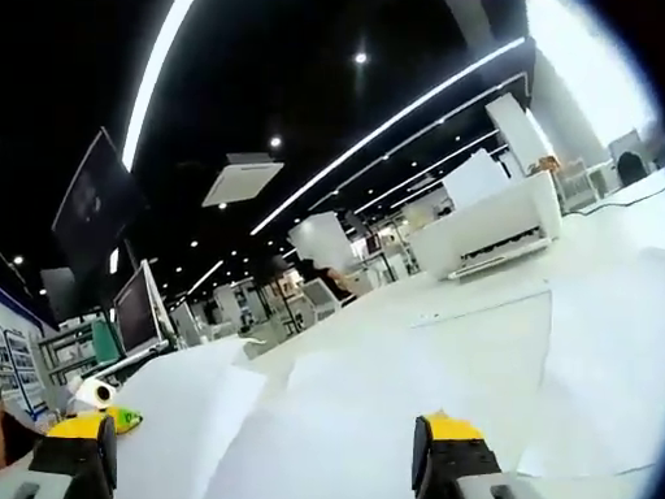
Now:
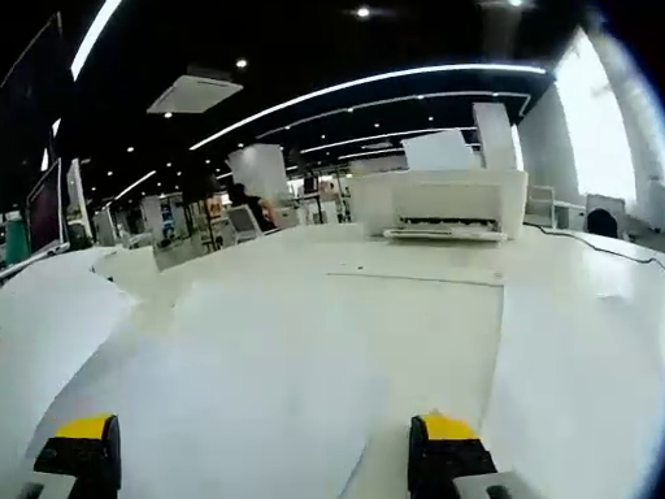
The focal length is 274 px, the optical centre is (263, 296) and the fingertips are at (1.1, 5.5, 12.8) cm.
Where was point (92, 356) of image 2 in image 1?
[239, 433]
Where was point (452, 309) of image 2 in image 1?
[514, 325]
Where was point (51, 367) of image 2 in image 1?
[202, 444]
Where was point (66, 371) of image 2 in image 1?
[218, 447]
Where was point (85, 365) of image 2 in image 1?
[233, 441]
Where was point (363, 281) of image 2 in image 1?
[440, 326]
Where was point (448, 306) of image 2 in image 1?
[510, 323]
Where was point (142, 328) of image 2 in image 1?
[268, 403]
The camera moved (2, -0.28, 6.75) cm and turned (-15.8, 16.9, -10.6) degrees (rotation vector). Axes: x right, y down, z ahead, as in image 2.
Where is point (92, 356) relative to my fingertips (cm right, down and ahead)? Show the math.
Match in image 1: (239, 433)
Lens distortion: too large to triangulate
Depth ~ 25.6 cm
Right of the camera ~ -18.9 cm
Down from the camera ~ 6.7 cm
From the fingertips = (right, down, depth) - fingertips = (-18.9, 6.7, 25.6) - (1.1, 5.5, 12.8) = (-20.0, 1.2, 12.8) cm
Between the fingers? no
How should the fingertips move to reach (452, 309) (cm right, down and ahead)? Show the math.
Match in image 1: (514, 325)
Lens distortion: too large to triangulate
Depth ~ 20.6 cm
Right of the camera ~ 17.2 cm
Down from the camera ~ 1.3 cm
From the fingertips = (right, down, depth) - fingertips = (17.2, 1.3, 20.6) - (1.1, 5.5, 12.8) = (16.1, -4.2, 7.8) cm
Between the fingers? no
